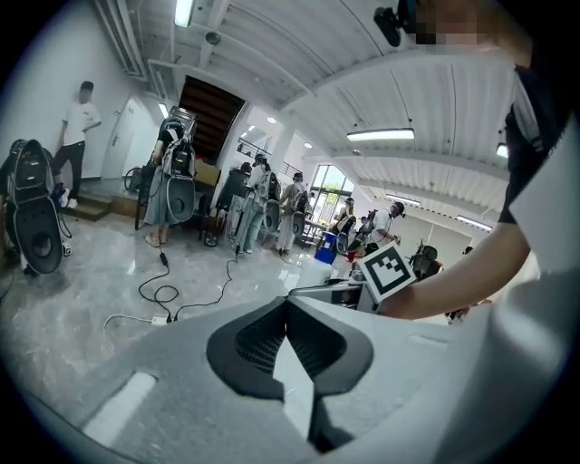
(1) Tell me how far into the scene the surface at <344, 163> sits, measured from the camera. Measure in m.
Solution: 3.832
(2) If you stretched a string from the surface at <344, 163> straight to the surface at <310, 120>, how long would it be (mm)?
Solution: 1860
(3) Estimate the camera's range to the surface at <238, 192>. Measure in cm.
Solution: 261.9
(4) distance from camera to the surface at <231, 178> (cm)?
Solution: 260.0
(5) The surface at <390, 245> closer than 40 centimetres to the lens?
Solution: yes
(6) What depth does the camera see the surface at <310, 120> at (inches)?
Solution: 98.9
